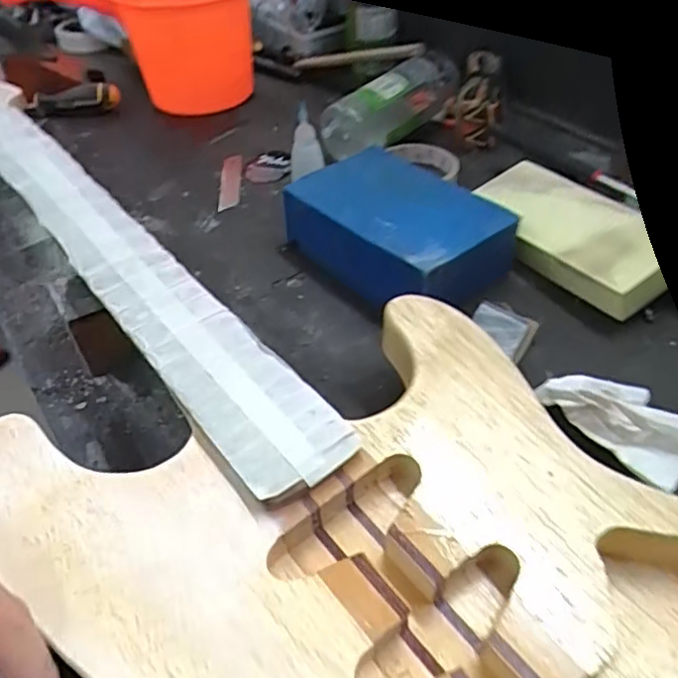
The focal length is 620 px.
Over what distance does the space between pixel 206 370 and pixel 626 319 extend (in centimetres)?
29.9

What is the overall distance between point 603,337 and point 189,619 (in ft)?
1.078

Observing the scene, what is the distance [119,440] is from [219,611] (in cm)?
17.0

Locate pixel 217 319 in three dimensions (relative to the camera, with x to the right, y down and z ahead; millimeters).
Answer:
(-70, -11, 357)

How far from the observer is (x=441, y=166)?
59.8 cm

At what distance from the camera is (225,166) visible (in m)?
0.622

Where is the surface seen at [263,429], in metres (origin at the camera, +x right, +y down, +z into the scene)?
(-0.038, 0.045, 0.309)

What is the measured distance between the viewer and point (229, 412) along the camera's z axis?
0.314 meters

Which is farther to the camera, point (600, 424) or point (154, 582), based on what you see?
point (600, 424)

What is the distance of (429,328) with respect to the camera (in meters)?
0.367

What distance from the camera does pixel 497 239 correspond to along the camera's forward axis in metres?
0.446

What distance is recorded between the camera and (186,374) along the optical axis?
1.077 ft

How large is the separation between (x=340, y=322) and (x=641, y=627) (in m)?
0.266

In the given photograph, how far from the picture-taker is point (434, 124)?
65.9 cm

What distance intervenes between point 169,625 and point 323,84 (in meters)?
0.655

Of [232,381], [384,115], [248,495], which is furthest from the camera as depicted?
[384,115]

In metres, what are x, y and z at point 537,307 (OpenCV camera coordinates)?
(0.147, -0.023, 0.457)

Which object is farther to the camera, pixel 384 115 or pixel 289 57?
pixel 289 57

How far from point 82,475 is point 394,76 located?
19.29 inches

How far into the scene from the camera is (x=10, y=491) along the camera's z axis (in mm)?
296

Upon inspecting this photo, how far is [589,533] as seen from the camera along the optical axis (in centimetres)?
27.8

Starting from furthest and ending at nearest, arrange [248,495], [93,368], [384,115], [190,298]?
[384,115] > [93,368] > [190,298] > [248,495]
